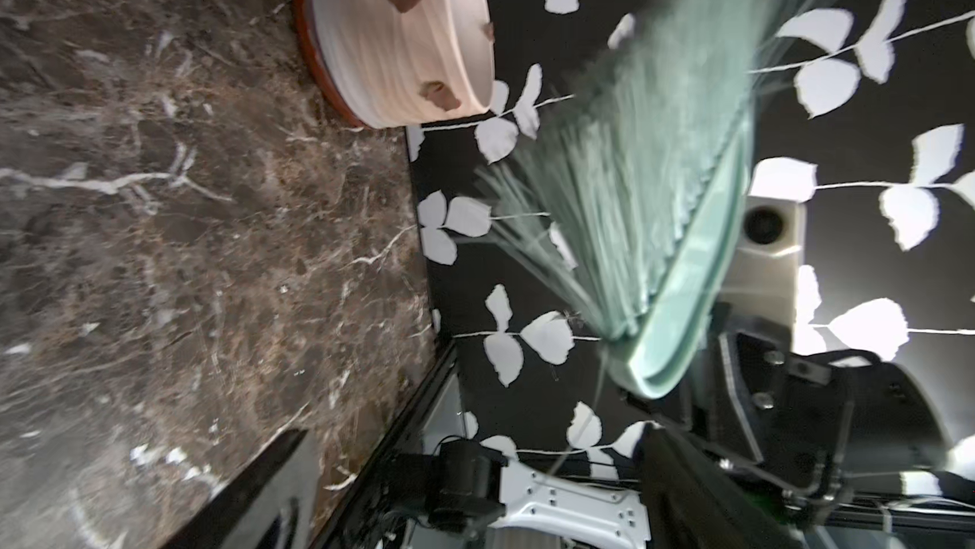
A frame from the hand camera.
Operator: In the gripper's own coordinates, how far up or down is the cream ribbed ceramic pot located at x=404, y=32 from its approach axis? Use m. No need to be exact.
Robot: up 0.08 metres
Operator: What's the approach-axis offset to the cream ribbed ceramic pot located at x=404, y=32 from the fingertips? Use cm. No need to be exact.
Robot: 35 centimetres
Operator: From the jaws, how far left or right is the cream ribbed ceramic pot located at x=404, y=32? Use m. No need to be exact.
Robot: left 0.07 metres
